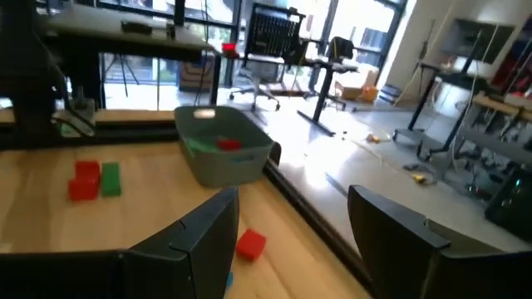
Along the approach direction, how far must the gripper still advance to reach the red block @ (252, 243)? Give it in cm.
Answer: 18.5 cm.
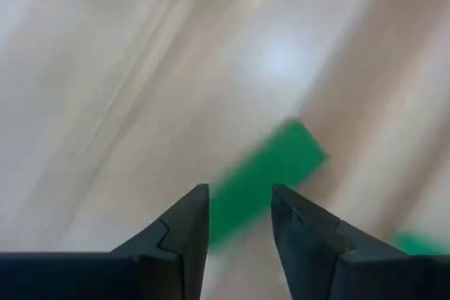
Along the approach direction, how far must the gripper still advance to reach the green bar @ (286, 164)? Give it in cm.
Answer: 3.4 cm.
